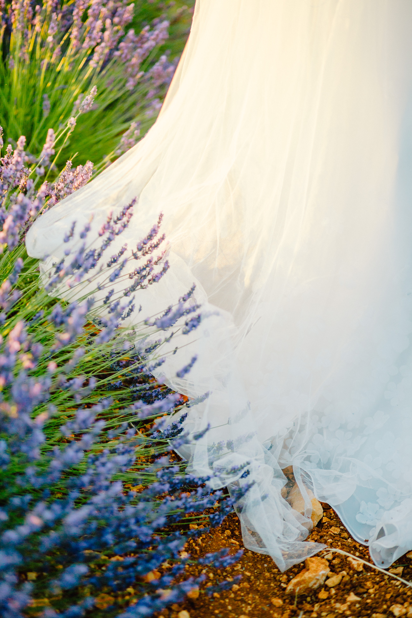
what depth is the small rock at (309, 576) at
(A) 361 mm (B) 529 mm (C) 1130 mm (D) 773 mm
D
depth of the spot at pixel (231, 262)
(A) 1013 mm (B) 1777 mm
A
Quick one: depth of the spot at pixel (320, 428)?
(A) 633 mm (B) 1346 mm (C) 923 mm
C
What's the z-distance of the spot at pixel (242, 171) from the camera?
(A) 997 mm (B) 210 mm (C) 457 mm
A
